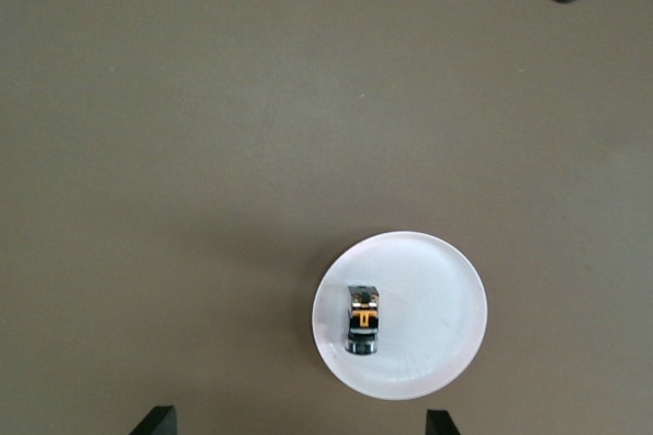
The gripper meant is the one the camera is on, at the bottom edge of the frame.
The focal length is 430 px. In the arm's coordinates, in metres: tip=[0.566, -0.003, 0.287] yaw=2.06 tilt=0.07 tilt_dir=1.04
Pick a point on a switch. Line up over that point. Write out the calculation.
Switch: at (362, 320)
Spot straight below the gripper: (309, 272)
Offset right in the picture ≈ 0.053 m
Offset up in the picture ≈ -0.043 m
Picture right, in the arm's axes = (cos(yaw), sin(yaw)) = (cos(2.06), sin(2.06)) = (-0.470, 0.883)
Picture up, in the arm's axes = (-sin(yaw), cos(yaw)) = (-0.883, -0.470)
Move = offset right × picture right + offset up × picture up = 0.053 × (-0.470, 0.883) + (-0.043) × (-0.883, -0.470) = (0.013, 0.067) m
Target = tip + move = (0.566, -0.003) + (0.013, 0.067) = (0.579, 0.064) m
Distance to move = √(0.013² + 0.067²) = 0.068 m
Lined up before moving (within 0.02 m)? 0.068 ≥ 0.02, so no
